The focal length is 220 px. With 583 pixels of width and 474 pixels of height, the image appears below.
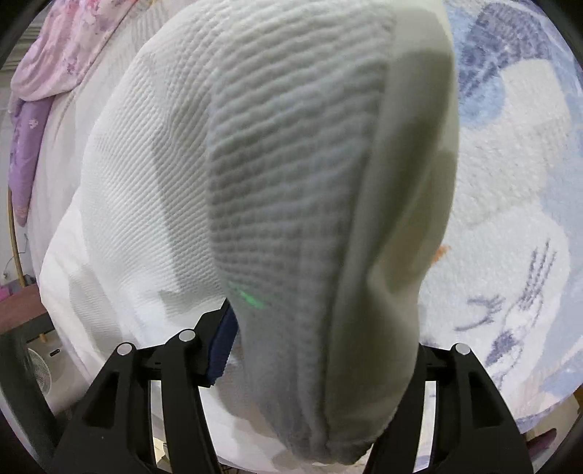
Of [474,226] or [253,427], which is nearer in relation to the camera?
[474,226]

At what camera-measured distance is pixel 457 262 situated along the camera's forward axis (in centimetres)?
8.7

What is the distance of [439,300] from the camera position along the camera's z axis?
94mm

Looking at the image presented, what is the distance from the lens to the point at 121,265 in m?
0.139

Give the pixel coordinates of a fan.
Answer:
[40,372]

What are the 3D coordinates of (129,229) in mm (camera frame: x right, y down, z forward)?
(-114, -4, 129)

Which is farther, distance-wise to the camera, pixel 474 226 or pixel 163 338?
pixel 163 338

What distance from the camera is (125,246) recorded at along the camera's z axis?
5.27 inches

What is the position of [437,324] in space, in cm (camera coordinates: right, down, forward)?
(8.1, 4.8, 9.7)

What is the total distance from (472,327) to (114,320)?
0.973 ft

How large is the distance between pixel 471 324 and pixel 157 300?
0.658ft

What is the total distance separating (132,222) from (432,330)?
0.655 feet

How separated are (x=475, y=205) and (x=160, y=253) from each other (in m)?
0.175

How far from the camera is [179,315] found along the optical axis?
128 mm

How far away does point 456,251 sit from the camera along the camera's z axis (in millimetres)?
87

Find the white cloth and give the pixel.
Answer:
(127, 182)

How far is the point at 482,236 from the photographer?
0.265ft

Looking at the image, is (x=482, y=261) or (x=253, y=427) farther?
(x=253, y=427)

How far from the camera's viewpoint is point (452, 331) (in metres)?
0.095
